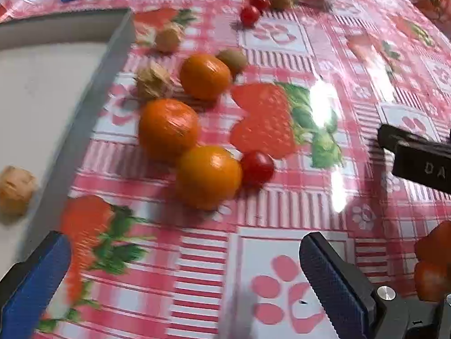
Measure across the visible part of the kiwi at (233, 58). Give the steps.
Actual span ≈ 2.3 cm
Opposite edges: (225, 48), (243, 71)
Span in the image = sqrt((243 - 225)^2 + (71 - 48)^2) = 29 px
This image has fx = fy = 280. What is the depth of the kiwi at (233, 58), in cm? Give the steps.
Depth = focal length * actual span / span in the image = 280 * 2.3 / 29 = 22.2 cm
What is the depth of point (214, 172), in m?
0.14
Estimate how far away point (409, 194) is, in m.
0.15
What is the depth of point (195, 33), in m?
0.26
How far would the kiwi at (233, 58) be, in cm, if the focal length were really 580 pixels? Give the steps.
Depth = focal length * actual span / span in the image = 580 * 2.3 / 29 = 46.0 cm
